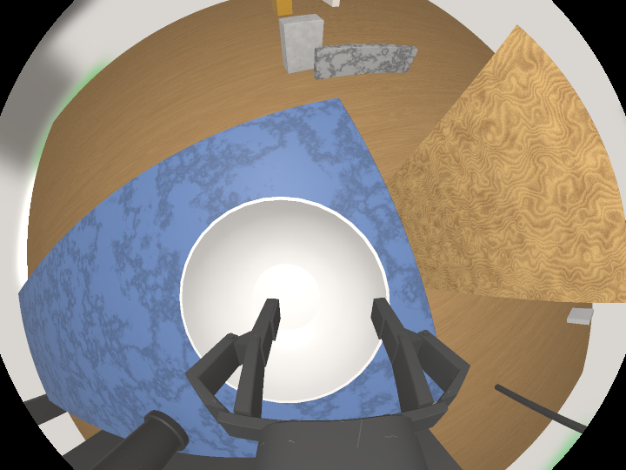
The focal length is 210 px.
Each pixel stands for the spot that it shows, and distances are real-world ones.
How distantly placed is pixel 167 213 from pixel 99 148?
7.706 feet

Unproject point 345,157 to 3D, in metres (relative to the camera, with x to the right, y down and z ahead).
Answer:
(0.044, -0.104, 0.263)

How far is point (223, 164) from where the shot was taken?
0.258 m

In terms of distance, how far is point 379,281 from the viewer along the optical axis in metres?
0.177

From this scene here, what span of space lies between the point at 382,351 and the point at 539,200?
0.432 metres

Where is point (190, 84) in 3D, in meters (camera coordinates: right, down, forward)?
(-1.075, -1.320, 1.274)

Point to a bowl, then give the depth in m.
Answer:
(306,283), 0.233 m

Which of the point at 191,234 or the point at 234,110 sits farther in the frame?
the point at 234,110

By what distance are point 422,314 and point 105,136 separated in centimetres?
273.4

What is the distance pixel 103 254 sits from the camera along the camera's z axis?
0.764 ft

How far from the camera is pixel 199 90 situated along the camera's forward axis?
1.259 m

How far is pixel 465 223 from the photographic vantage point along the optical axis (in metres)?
0.503

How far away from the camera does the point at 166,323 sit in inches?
8.76

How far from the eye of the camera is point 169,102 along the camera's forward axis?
1.244 meters

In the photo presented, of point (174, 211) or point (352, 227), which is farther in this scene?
point (174, 211)

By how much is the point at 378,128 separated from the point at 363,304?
52.41 inches

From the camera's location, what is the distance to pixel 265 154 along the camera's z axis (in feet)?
0.857

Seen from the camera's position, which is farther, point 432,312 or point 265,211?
point 432,312
